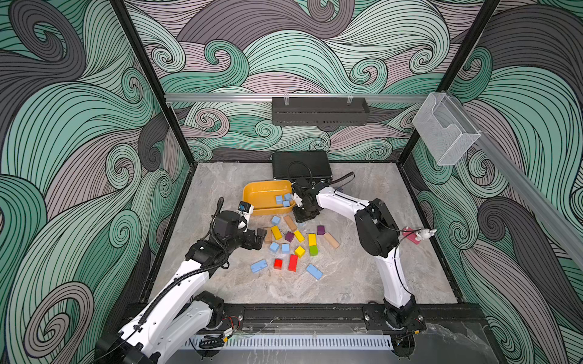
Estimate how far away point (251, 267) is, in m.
0.852
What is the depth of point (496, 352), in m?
0.694
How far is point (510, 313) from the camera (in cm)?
67.4
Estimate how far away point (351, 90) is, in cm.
96.6
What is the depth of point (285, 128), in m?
1.121
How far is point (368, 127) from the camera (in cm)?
111.4
